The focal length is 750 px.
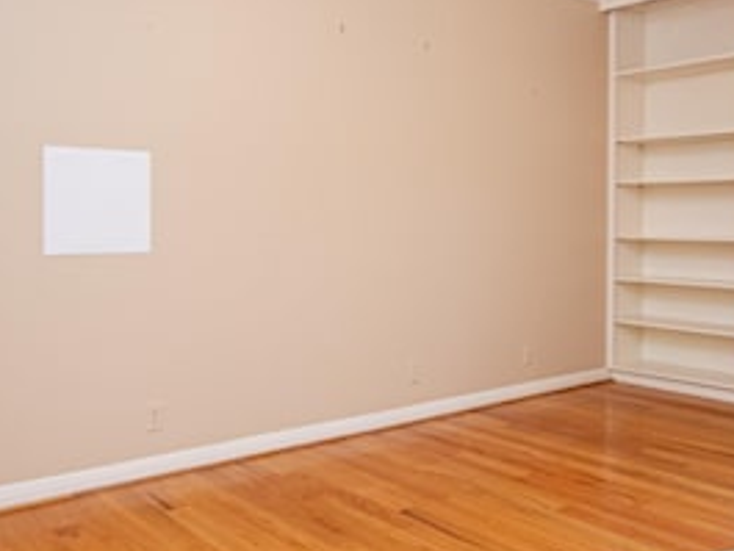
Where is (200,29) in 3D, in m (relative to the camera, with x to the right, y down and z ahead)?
(-0.80, -1.20, 3.63)

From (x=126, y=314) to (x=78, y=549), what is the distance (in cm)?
103

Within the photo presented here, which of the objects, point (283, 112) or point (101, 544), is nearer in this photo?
point (101, 544)

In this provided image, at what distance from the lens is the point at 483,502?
10.8 feet

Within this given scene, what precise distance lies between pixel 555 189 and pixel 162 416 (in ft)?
10.1

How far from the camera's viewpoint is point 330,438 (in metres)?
4.21

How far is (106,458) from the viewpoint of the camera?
11.4 feet

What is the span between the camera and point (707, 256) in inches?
210

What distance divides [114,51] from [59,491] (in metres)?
1.93

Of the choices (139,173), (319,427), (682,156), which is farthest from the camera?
(682,156)

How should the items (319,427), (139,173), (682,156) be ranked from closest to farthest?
(139,173), (319,427), (682,156)

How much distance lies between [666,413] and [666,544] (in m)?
2.06

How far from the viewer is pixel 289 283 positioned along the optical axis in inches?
158

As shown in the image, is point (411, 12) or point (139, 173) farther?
point (411, 12)

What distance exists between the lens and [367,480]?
3.60 metres

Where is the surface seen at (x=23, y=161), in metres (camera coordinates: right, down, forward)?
(-1.42, -0.48, 3.21)

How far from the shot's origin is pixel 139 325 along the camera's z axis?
3.54 metres

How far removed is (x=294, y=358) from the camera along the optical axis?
4.06 metres

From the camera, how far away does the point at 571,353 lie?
545cm

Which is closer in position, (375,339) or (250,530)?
(250,530)

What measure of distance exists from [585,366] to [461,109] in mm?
2193

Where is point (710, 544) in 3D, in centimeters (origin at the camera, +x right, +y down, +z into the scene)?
(129, 100, 282)

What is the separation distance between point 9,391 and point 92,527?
66cm
